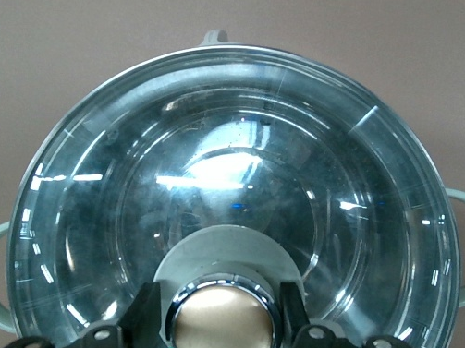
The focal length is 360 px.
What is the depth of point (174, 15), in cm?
31.9
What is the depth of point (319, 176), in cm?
20.1
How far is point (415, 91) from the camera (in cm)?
31.6
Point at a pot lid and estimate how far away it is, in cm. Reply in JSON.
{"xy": [252, 138], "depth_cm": 19.8}
